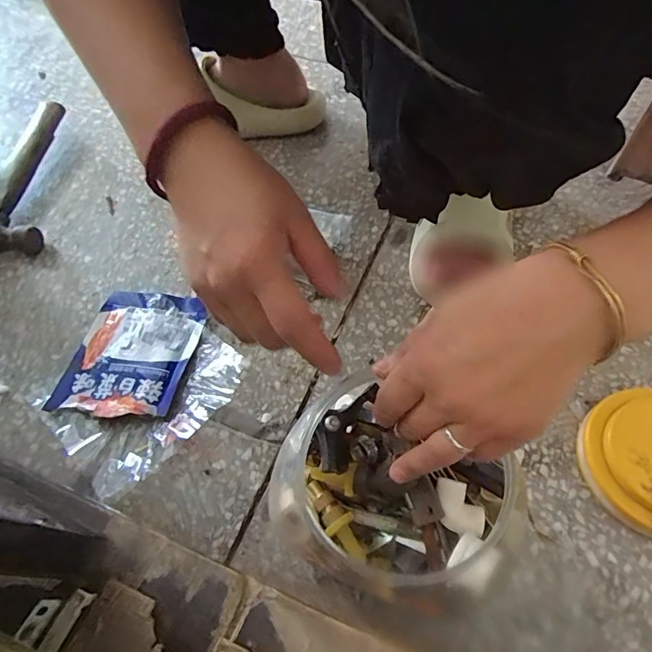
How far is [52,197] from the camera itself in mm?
582

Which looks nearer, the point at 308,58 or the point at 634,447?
the point at 634,447

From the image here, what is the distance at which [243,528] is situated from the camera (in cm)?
36.7

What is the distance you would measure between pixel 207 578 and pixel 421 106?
0.33 metres

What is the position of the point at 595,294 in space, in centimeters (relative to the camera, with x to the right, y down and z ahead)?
(11.8, -1.4, 19.3)

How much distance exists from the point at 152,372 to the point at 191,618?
0.24 m

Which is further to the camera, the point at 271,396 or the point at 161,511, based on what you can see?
the point at 271,396

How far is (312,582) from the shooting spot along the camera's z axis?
34.0cm

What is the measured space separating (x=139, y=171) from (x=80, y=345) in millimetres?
250

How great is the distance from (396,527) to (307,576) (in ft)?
0.30

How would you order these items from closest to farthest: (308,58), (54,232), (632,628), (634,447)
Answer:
(632,628) < (634,447) < (54,232) < (308,58)

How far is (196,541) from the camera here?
0.36 metres

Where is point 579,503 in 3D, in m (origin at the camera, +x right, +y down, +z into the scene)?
(0.205, 0.143, 0.354)

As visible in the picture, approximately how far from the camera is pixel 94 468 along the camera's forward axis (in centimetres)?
39.6

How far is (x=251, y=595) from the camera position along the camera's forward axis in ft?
0.78

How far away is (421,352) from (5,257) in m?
0.51

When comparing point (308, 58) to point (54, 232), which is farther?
point (308, 58)

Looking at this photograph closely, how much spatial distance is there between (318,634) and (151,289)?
1.239ft

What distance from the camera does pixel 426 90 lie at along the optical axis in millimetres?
328

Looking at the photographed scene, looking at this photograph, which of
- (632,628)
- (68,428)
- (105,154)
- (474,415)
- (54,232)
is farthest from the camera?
(105,154)

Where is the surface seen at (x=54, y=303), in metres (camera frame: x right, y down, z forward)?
(-0.276, -0.023, 0.494)

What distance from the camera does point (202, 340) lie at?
45.0cm

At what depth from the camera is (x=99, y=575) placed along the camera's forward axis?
0.24m
